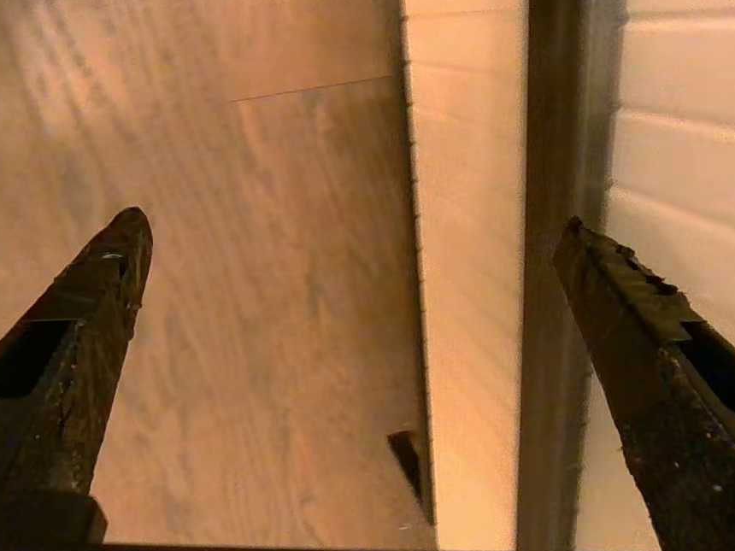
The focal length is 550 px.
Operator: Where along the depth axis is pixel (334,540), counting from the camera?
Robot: 59.8 cm.
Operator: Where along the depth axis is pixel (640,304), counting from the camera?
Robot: 10.2 cm.
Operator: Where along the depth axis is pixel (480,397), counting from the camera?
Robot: 33.6 cm.
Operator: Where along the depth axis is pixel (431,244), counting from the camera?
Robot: 34.5 cm.
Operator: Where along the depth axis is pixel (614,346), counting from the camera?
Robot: 10.7 cm.
